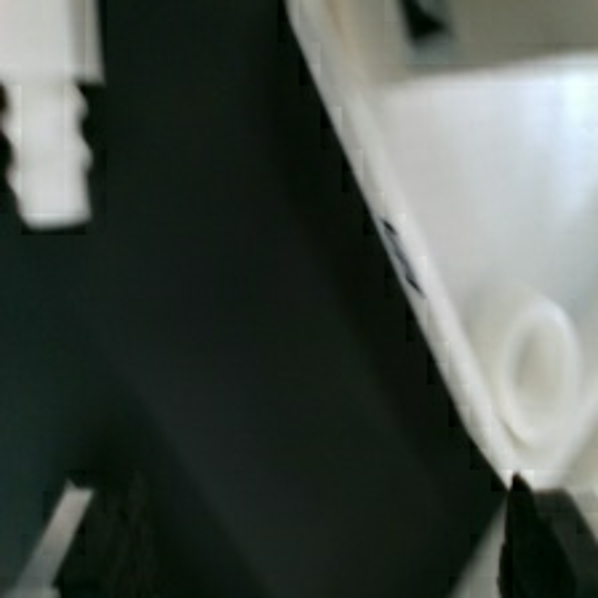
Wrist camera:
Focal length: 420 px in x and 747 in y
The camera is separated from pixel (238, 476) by 185 millimeters.
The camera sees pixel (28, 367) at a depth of 167 millimeters.
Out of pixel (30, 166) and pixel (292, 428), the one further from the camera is pixel (292, 428).
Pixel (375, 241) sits 180 millimeters from the camera.
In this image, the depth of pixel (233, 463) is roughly 184 millimeters.
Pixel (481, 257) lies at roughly 186 millimeters from the camera.
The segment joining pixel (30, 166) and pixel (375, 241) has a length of 127 millimeters.
